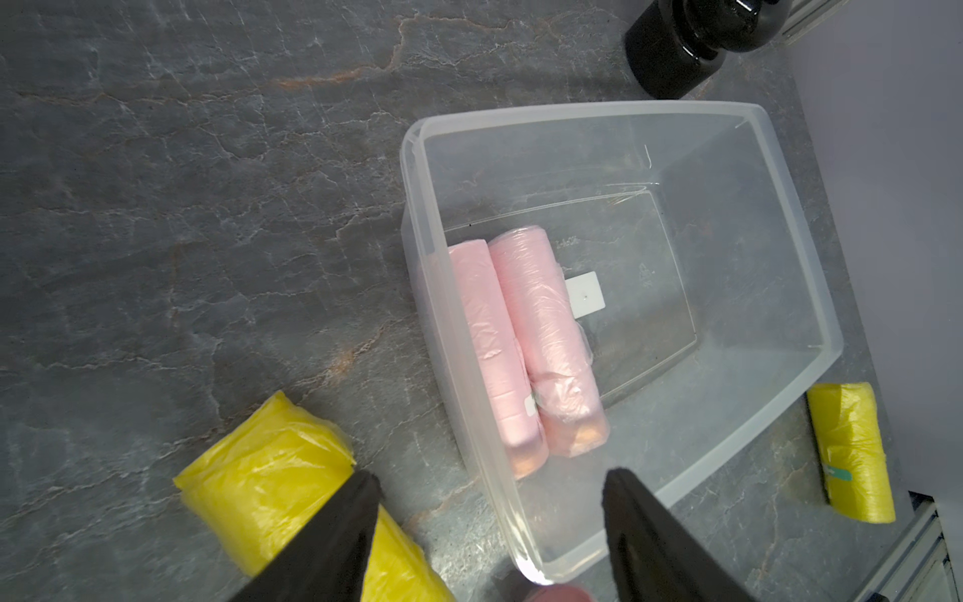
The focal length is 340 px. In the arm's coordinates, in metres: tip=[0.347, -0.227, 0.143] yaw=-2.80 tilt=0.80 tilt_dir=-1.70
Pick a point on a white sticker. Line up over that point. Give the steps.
White sticker: at (587, 299)
Going straight down, the gripper lands at: (397, 428)
Offset right in the image: about 0.150 m
Offset up in the image: about 0.087 m
Image right, in the arm's axes = (cos(yaw), sin(yaw)) = (cos(-2.80), sin(-2.80)) = (-0.942, -0.335)
Image up, in the arm's axes = (-sin(yaw), cos(yaw)) = (0.335, -0.942)
Move = offset right * image right + offset up * image up = 0.150 * (-0.942, -0.335) + 0.087 * (0.335, -0.942) = (-0.112, -0.132) m
Goal = tip + move = (0.347, -0.227) + (-0.112, -0.132) = (0.235, -0.359) m
Distance to move = sqrt((-0.112)^2 + (-0.132)^2) = 0.173 m
Lined up to begin with (within 0.02 m)? 0.173 >= 0.02, so no
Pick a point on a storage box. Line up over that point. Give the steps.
Storage box: at (657, 191)
Going straight down, the gripper lands at: (397, 428)
Offset right in the image: about 0.240 m
Offset up in the image: about 0.196 m
Image right, in the arm's axes = (cos(yaw), sin(yaw)) = (cos(-2.80), sin(-2.80)) = (-0.942, -0.335)
Image up, in the arm's axes = (-sin(yaw), cos(yaw)) = (0.335, -0.942)
Move = offset right * image right + offset up * image up = 0.240 * (-0.942, -0.335) + 0.196 * (0.335, -0.942) = (-0.160, -0.265) m
Goal = tip + move = (0.347, -0.227) + (-0.160, -0.265) = (0.187, -0.492) m
Distance to move = sqrt((-0.160)^2 + (-0.265)^2) = 0.310 m
Lined up to begin with (within 0.02 m)? 0.310 >= 0.02, so no
